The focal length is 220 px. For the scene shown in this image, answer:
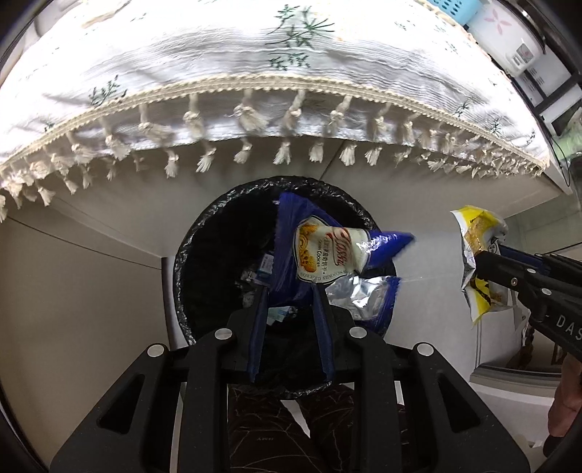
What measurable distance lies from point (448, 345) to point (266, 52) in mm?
1438

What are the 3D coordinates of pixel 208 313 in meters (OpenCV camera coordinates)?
(-0.108, 0.098, 0.274)

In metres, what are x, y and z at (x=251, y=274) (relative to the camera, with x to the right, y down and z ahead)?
(-0.083, 0.076, 0.482)

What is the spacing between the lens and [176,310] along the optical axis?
0.226m

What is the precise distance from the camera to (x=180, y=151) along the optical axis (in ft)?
0.493

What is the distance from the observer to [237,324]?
0.085 meters

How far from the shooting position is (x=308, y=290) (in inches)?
4.83

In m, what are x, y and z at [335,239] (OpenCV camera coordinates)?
(0.026, 0.000, 0.126)

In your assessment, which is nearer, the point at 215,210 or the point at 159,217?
the point at 215,210

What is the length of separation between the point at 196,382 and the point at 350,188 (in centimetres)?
32.0

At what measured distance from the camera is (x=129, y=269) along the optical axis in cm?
48.1

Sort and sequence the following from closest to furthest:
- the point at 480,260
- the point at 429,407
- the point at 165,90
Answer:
the point at 429,407
the point at 165,90
the point at 480,260

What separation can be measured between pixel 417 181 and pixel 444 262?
1.011m

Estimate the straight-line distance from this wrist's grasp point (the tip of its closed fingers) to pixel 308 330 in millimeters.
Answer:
287

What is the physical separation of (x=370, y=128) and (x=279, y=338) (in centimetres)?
35.9

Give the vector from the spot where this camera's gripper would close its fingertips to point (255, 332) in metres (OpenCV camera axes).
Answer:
(-0.013, 0.001, -0.050)

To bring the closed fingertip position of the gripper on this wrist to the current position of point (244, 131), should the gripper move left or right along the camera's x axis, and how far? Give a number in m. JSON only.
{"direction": "left", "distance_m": 0.030}

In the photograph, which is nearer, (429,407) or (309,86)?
(429,407)

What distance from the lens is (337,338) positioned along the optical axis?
0.249ft

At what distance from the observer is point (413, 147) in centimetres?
17.9

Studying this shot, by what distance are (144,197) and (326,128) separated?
25.0cm

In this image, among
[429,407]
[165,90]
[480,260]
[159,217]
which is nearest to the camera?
[429,407]

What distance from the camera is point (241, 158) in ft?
0.565

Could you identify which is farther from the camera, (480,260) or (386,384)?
(480,260)

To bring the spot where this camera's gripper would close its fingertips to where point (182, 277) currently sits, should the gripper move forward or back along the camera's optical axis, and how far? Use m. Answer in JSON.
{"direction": "forward", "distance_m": 0.105}

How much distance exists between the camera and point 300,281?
124mm

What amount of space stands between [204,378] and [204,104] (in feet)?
0.431
